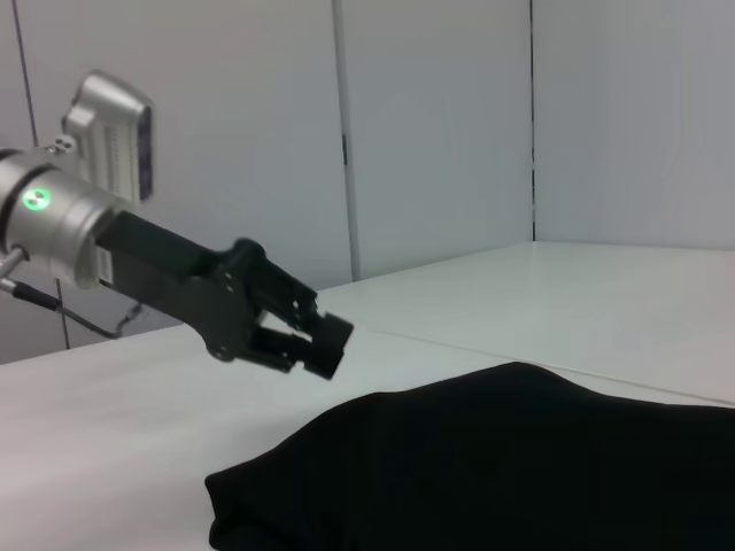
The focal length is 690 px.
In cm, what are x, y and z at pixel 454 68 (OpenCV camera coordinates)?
(12.5, -33.0, 109.9)

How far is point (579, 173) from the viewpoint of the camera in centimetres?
115.6

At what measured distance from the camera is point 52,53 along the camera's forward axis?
0.794m

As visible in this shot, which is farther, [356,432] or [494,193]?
[494,193]

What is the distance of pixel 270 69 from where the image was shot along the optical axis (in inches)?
36.73

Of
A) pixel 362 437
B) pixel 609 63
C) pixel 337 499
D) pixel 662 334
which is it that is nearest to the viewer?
pixel 337 499

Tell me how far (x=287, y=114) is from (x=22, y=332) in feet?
1.434

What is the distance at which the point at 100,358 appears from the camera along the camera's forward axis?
2.266 ft

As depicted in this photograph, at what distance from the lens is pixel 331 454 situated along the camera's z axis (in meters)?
0.424

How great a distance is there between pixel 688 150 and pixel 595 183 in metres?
0.156

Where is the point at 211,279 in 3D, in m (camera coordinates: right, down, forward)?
(-0.090, 0.001, 0.384)

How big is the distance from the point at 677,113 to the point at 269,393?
2.544ft

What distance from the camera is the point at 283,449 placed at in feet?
1.426

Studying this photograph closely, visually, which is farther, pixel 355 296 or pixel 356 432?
pixel 355 296

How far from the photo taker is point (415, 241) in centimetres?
111.1

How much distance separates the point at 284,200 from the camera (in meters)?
0.978

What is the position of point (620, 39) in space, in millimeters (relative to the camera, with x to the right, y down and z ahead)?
(371, -360, 1059)

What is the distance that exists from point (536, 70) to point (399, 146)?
29.6cm

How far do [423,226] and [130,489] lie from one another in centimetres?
77.1

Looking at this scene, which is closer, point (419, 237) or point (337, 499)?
point (337, 499)

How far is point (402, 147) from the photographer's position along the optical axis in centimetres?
107.1

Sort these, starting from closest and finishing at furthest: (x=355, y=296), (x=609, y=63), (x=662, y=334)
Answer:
(x=662, y=334) < (x=355, y=296) < (x=609, y=63)

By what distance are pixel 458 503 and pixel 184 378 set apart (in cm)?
32.9
